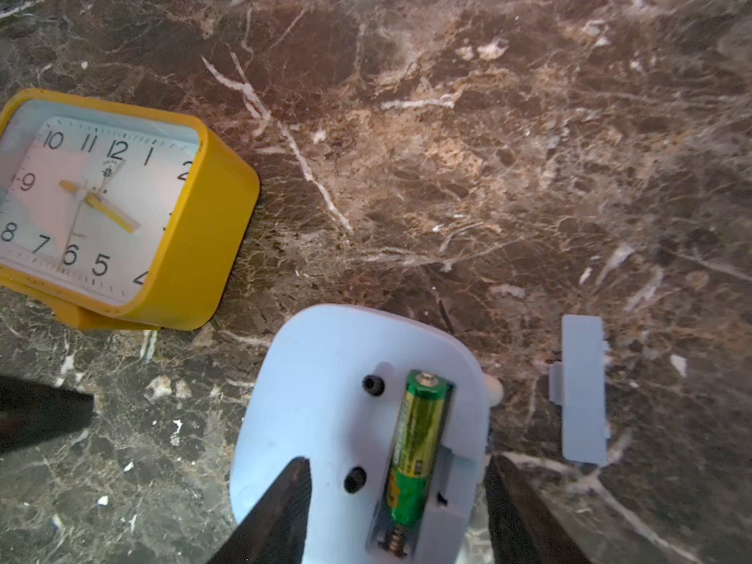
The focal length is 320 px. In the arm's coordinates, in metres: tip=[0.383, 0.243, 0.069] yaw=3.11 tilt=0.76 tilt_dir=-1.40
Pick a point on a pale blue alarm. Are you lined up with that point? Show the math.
Pale blue alarm: pixel (320, 391)
Where the gripper would land if lowered straight down: (399, 468)
Gap right in the picture ≈ -0.029 m
Gap up in the picture ≈ 0.020 m
Picture right, in the arm's axes = (cos(yaw), sin(yaw)) = (cos(3.11), sin(3.11)) = (-1.000, 0.032)
Picture up, in the arm's axes = (-sin(yaw), cos(yaw)) = (-0.032, -1.000)
Move = gap right * picture right + gap up * picture up = -0.029 * (-1.000, 0.032) + 0.020 * (-0.032, -1.000) = (0.028, -0.021) m
Target = tip + move = (0.383, 0.243) + (0.028, -0.021) = (0.411, 0.222) m
Distance to move = sqrt(0.028^2 + (-0.021)^2) = 0.035 m
Lined up (within 0.02 m)? 0.035 >= 0.02, so no
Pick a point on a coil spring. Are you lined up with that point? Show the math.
Coil spring: pixel (396, 543)
Where the gripper would land if lowered straight down: (399, 468)
Gap right in the picture ≈ -0.002 m
Gap up in the picture ≈ -0.022 m
Picture right, in the arm's axes = (cos(yaw), sin(yaw)) = (cos(3.11), sin(3.11)) = (-1.000, 0.032)
Picture up, in the arm's axes = (-sin(yaw), cos(yaw)) = (-0.032, -1.000)
Move = gap right * picture right + gap up * picture up = -0.002 * (-1.000, 0.032) + (-0.022) * (-0.032, -1.000) = (0.003, 0.022) m
Target = tip + move = (0.383, 0.243) + (0.003, 0.022) = (0.386, 0.265) m
Distance to move = sqrt(0.003^2 + 0.022^2) = 0.022 m
Lined up (within 0.02 m)? 0.022 >= 0.02, so no
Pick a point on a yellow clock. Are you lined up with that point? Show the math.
Yellow clock: pixel (94, 204)
Where the gripper would land if lowered straight down: (399, 468)
Gap right in the picture ≈ -0.164 m
Gap up in the picture ≈ 0.105 m
Picture right, in the arm's axes = (cos(yaw), sin(yaw)) = (cos(3.11), sin(3.11)) = (-1.000, 0.032)
Picture up, in the arm's axes = (-sin(yaw), cos(yaw)) = (-0.032, -1.000)
Move = gap right * picture right + gap up * picture up = -0.164 * (-1.000, 0.032) + 0.105 * (-0.032, -1.000) = (0.161, -0.110) m
Target = tip + move = (0.383, 0.243) + (0.161, -0.110) = (0.544, 0.133) m
Distance to move = sqrt(0.161^2 + (-0.110)^2) = 0.195 m
Lined up (within 0.02 m)? 0.195 >= 0.02, so no
